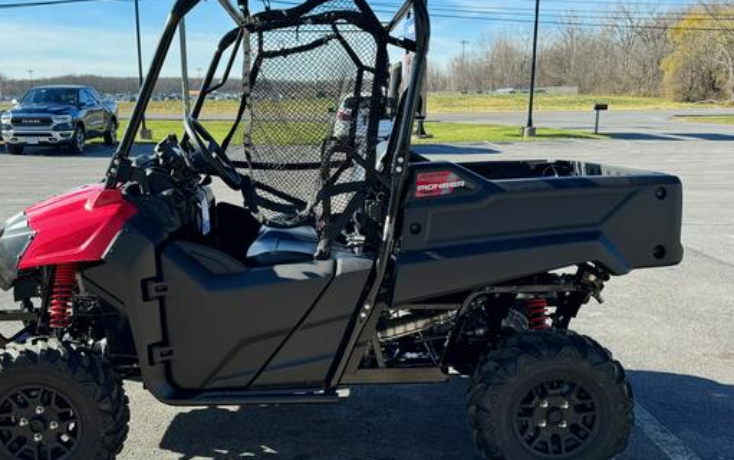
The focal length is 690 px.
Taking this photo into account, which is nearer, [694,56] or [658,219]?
[658,219]

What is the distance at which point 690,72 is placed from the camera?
229 ft

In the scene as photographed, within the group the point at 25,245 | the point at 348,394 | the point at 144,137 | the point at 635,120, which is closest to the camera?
the point at 25,245

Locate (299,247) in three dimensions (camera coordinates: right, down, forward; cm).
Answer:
(-33, 9, 334)

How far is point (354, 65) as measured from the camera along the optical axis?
319cm

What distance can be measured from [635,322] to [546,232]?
287 cm

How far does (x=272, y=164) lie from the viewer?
11.2 feet

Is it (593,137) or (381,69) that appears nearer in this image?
(381,69)

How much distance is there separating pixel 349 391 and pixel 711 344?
8.96 feet

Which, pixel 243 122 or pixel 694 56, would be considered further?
pixel 694 56

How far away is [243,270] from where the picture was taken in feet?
10.1

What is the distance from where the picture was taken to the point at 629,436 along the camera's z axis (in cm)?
348

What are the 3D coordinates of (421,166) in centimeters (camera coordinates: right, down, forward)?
(24, -28, 305)

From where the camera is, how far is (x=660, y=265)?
10.7 ft

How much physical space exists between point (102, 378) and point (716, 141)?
82.6 feet

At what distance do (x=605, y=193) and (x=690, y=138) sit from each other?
24857 millimetres

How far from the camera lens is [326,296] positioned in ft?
9.91

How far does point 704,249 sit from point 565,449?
5707mm

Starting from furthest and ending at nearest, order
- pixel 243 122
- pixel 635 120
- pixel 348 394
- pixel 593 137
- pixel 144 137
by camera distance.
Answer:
pixel 635 120 → pixel 593 137 → pixel 144 137 → pixel 348 394 → pixel 243 122

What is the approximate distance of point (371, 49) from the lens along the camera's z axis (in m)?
3.17

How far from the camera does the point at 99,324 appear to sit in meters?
3.41

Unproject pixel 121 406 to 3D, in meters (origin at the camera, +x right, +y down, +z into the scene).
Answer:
(-1.09, 0.78, 2.98)

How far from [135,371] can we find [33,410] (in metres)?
0.47
